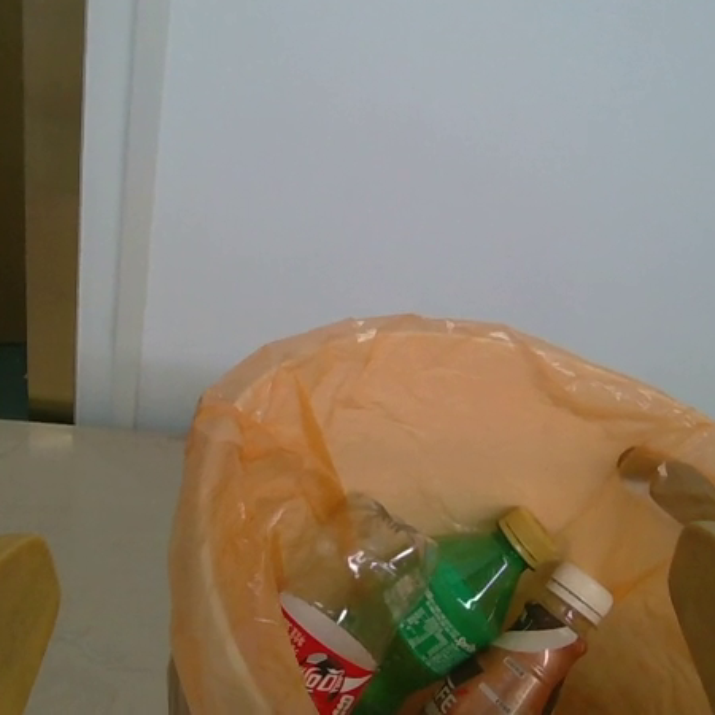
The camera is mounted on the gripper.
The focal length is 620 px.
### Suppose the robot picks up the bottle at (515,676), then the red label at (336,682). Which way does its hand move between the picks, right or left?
Left.

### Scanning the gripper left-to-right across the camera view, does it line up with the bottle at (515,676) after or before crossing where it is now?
After.

